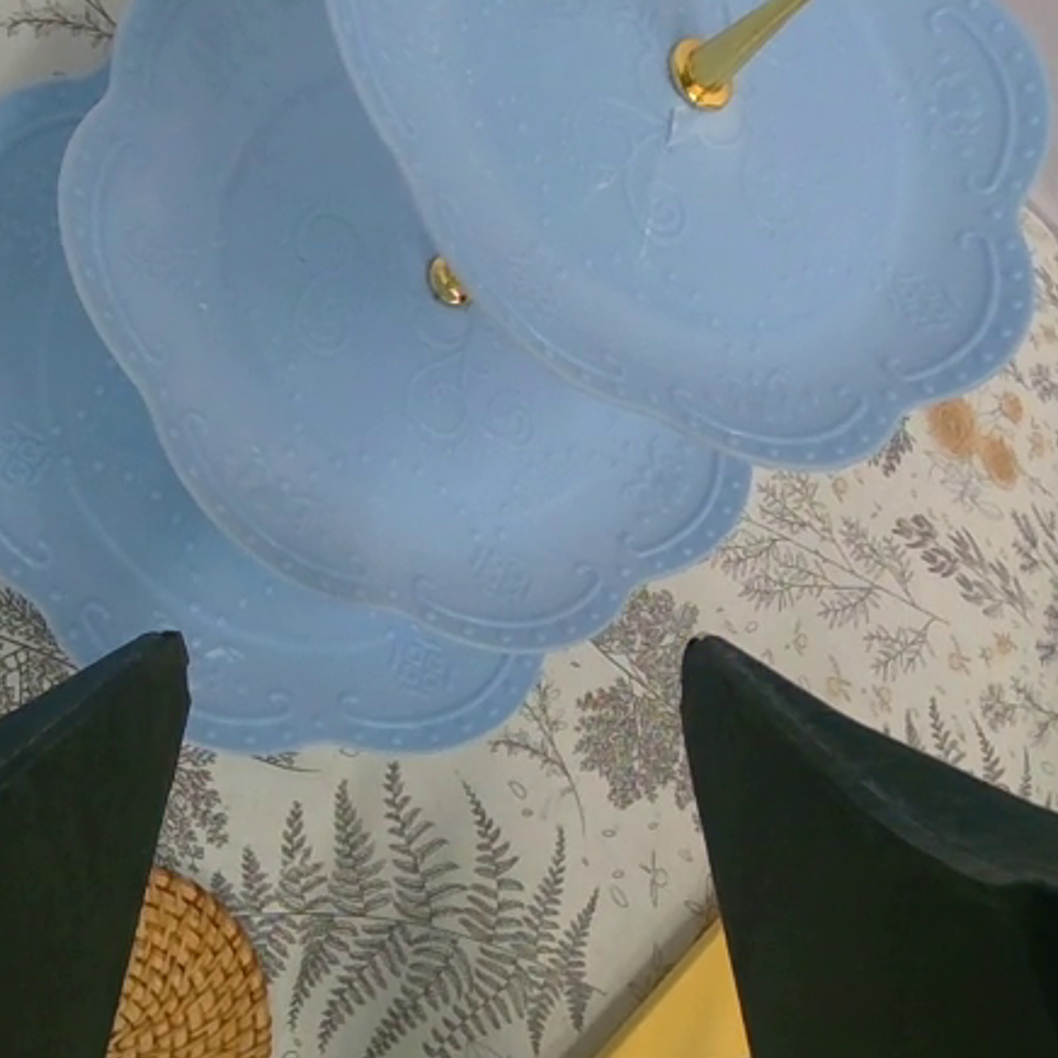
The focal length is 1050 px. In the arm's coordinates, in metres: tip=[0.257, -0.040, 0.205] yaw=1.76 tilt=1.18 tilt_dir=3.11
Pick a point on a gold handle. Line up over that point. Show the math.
Gold handle: at (714, 59)
Spot straight below the gripper: (136, 730)
Error right in the picture ≈ 0.051 m
Error up in the picture ≈ 0.111 m
Picture right, in the arm's axes = (cos(yaw), sin(yaw)) = (cos(1.76), sin(1.76)) = (-0.188, 0.982)
Picture up, in the arm's axes = (-sin(yaw), cos(yaw)) = (-0.982, -0.188)
Move = error right × picture right + error up × picture up = 0.051 × (-0.188, 0.982) + 0.111 × (-0.982, -0.188) = (-0.119, 0.029) m
Goal = tip + move = (0.257, -0.040) + (-0.119, 0.029) = (0.138, -0.011) m
Distance to move = √((-0.119)² + 0.029²) = 0.122 m
Lined up before the move (within 0.02 m)? 0.122 ≥ 0.02, so no
